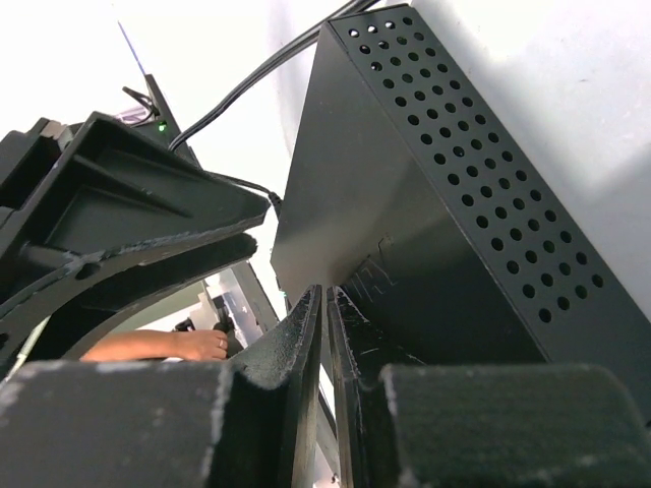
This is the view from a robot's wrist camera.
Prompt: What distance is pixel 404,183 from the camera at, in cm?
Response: 8.8

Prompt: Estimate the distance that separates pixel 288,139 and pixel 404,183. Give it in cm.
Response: 13.3

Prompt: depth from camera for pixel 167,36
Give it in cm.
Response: 38.5

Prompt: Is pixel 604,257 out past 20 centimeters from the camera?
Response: nope

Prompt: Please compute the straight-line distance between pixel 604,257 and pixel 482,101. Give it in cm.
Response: 4.1

